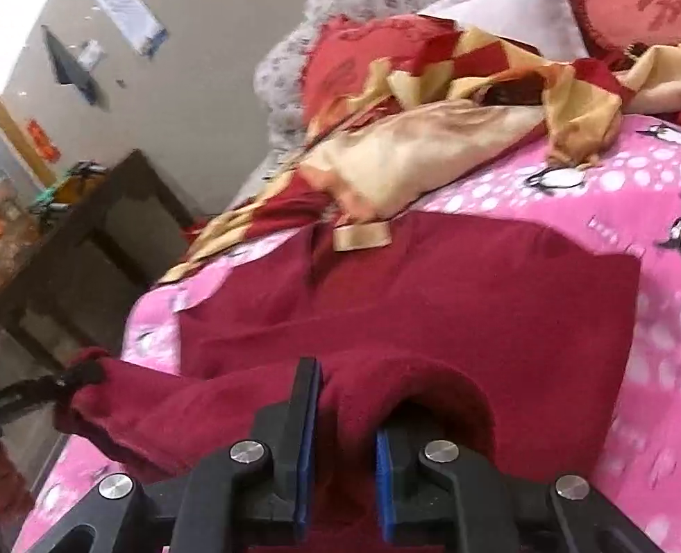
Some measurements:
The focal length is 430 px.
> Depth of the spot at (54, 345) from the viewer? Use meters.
1.964 m
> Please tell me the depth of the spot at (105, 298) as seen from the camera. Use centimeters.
237.6 cm
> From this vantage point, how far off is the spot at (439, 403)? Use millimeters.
104 mm
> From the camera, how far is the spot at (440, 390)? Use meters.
0.103 m
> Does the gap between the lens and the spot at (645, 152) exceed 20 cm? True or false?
true
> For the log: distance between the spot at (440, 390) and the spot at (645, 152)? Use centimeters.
27.8 cm
